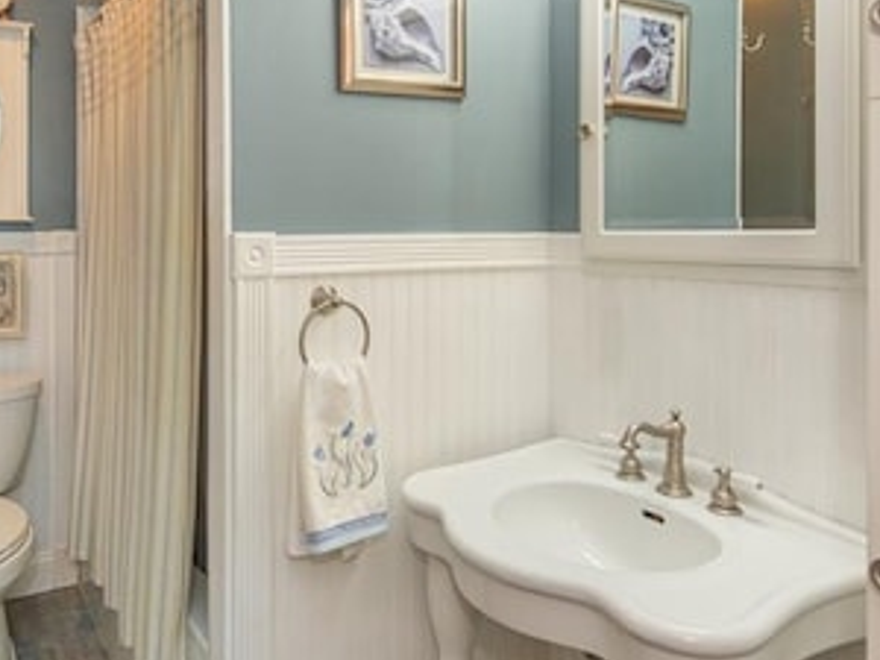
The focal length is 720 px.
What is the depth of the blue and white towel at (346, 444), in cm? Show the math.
Opposite edges: (349, 356), (339, 552)
Physical span ~ 37.0 cm
Span in pixels = sqrt((349 - 339)**2 + (552 - 356)**2) = 196 px
Distance from the camera = focal length * physical span / span in pixels = 720 * 37.0 / 196 = 135.9 cm
